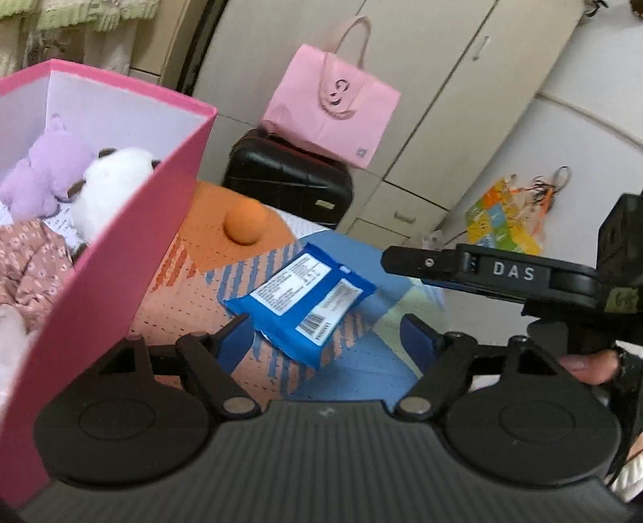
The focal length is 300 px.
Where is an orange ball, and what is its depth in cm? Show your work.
Pixel: (246, 220)
Edge pixels: (235, 242), (257, 200)
Span in the image = sqrt((257 - 235)^2 + (242 - 200)^2) = 47 px
True span: about 4.5 cm
Distance = focal length * true span / span in the image = 300 * 4.5 / 47 = 28.7 cm
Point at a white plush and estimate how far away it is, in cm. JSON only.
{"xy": [115, 177], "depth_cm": 16.5}
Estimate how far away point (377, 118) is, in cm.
77.9
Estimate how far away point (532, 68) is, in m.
0.752
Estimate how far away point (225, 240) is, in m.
0.276
